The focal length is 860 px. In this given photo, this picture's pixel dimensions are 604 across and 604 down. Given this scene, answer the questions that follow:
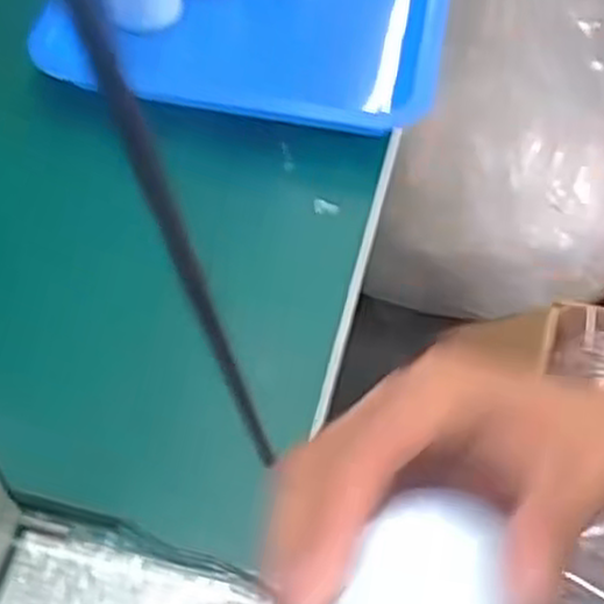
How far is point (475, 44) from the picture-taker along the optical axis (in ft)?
3.093

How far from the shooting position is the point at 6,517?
0.415m

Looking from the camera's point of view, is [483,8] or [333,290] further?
[483,8]

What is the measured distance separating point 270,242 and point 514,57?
46.7 cm

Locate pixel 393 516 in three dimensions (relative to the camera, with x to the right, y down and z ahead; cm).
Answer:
(2.7, 6.1, 24.8)

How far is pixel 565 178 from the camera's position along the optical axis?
0.971 meters

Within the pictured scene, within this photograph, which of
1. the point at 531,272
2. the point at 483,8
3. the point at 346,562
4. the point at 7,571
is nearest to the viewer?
the point at 346,562

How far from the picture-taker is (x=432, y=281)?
1.108 metres

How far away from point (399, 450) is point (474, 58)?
2.559 feet

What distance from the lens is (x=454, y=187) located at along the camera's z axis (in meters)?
1.039

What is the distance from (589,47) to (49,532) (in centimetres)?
76.5

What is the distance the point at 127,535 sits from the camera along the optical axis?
16.37 inches

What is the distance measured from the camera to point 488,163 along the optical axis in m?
1.019

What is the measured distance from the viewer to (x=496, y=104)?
3.209 feet

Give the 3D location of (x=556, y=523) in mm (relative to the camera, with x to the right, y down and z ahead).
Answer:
(74, 64, 248)

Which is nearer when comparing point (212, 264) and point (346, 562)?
point (346, 562)

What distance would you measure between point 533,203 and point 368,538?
2.566 feet

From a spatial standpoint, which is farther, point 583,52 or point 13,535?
point 583,52

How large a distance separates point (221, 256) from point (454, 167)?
1.606 ft

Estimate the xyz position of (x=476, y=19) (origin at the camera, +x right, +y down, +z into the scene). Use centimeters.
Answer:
(18.8, -30.5, 91.5)

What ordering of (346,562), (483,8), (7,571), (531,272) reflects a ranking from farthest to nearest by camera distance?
(531,272) → (483,8) → (7,571) → (346,562)

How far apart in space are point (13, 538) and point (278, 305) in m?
0.274

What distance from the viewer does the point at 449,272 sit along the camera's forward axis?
3.565 ft
